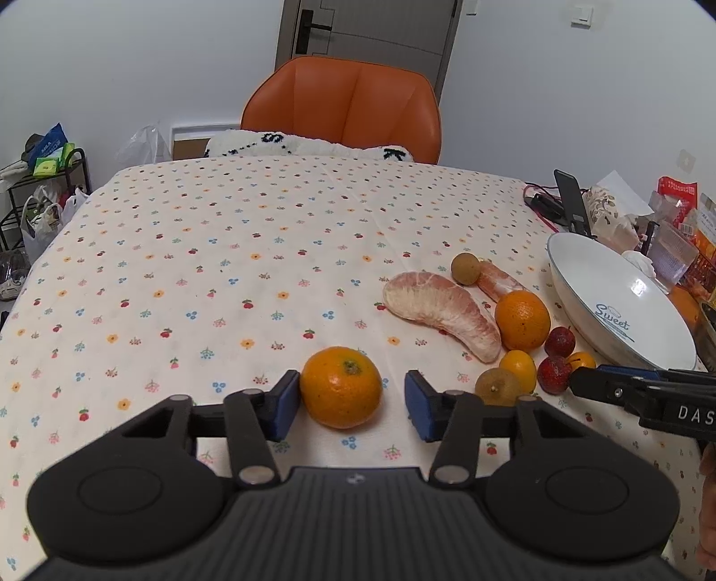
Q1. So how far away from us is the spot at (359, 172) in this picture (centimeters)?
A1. 43.0 cm

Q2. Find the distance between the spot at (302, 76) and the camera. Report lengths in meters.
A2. 0.683 m

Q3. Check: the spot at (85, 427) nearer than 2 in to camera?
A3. no

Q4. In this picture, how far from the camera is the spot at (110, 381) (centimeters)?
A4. 14.5 cm

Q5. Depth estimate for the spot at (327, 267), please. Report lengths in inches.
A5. 9.9 in

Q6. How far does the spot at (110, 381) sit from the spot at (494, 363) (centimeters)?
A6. 23.6 cm

